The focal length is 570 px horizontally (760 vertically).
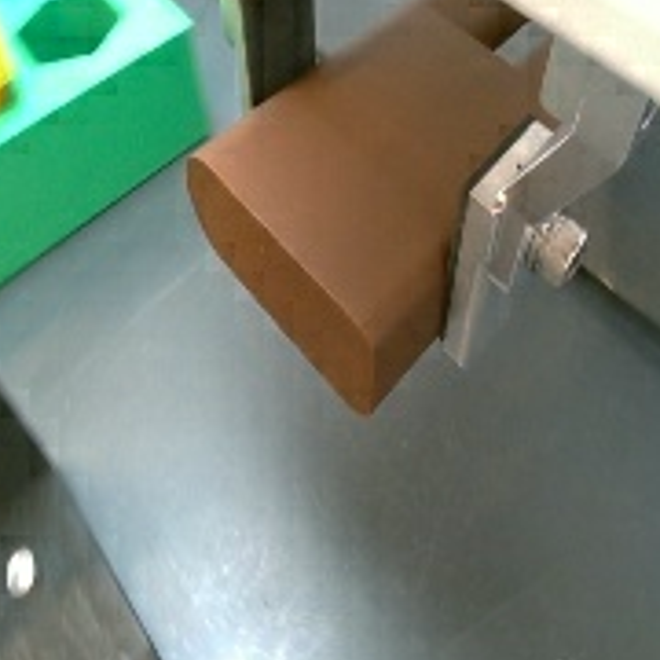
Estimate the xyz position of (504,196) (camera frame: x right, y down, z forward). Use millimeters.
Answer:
(32, -18, 104)

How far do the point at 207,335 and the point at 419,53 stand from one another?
138 mm

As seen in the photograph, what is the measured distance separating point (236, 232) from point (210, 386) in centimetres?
11.2

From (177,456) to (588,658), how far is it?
0.16m

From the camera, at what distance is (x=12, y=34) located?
281 millimetres

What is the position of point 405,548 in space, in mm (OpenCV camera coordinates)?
(27, 59, 204)

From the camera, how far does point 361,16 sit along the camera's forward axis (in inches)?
12.43

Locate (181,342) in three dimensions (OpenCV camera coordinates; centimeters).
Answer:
(-6.5, 0.4, 25.2)

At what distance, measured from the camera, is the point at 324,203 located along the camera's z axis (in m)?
0.13

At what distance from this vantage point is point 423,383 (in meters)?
0.23

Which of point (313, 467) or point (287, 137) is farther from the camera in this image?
point (313, 467)

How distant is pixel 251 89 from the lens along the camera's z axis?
0.15 metres

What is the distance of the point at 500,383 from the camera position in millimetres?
233

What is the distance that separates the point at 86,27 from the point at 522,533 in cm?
28.8

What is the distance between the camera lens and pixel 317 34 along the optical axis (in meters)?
0.33

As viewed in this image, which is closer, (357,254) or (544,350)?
(357,254)

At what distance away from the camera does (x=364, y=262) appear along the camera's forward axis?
0.397 ft

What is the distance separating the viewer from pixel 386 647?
189 millimetres

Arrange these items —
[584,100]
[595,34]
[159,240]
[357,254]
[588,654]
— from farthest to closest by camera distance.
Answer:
[159,240]
[588,654]
[357,254]
[584,100]
[595,34]

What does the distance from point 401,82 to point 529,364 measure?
0.406 ft

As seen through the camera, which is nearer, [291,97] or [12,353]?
[291,97]

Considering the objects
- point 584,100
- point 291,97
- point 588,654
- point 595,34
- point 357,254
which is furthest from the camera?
point 588,654

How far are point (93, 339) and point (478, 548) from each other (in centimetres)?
17.5
